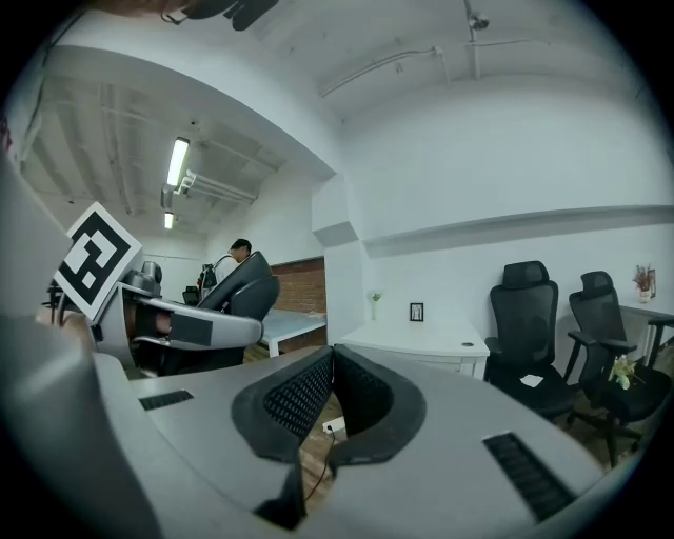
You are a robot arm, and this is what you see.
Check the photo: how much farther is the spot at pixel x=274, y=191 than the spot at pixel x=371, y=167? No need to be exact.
100 centimetres

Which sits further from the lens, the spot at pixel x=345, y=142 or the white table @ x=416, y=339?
the spot at pixel x=345, y=142

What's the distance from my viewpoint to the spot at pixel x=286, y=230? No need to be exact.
204 centimetres

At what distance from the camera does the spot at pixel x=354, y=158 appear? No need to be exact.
144 centimetres

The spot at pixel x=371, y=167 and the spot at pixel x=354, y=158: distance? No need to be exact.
26 centimetres

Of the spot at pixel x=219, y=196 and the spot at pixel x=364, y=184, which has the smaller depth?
the spot at pixel x=364, y=184

